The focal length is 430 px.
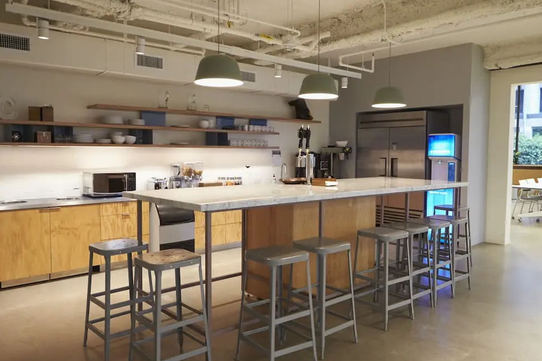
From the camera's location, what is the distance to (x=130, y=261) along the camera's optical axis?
3.41 m

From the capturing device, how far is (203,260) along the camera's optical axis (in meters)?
5.83

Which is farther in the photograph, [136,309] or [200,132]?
[200,132]

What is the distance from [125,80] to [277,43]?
2165 mm

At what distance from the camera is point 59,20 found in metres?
3.80

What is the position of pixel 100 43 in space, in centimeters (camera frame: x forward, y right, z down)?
(515, -204, -164)

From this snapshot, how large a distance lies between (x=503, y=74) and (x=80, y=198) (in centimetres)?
634

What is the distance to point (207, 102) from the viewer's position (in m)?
6.71

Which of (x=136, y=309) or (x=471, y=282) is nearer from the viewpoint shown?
(x=136, y=309)

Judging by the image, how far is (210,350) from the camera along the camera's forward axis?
9.42 feet

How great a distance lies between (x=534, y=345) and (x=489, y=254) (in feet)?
9.94

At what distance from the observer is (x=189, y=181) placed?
248 inches

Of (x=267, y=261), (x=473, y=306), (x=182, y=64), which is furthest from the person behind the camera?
(x=182, y=64)

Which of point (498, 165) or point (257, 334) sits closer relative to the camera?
point (257, 334)

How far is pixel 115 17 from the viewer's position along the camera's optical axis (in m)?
4.21

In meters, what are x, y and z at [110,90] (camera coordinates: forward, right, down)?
(5.77, -2.15, -1.21)

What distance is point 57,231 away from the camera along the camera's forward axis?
4.79 m

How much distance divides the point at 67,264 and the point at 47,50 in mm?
2400

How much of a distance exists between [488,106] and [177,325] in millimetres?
6118

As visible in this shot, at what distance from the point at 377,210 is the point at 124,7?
5406 mm

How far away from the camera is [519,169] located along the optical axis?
11.8 meters

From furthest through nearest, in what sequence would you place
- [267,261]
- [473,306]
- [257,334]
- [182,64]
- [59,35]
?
[182,64] → [59,35] → [473,306] → [257,334] → [267,261]

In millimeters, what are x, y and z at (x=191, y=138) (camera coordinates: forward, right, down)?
(6540, -1198, -642)
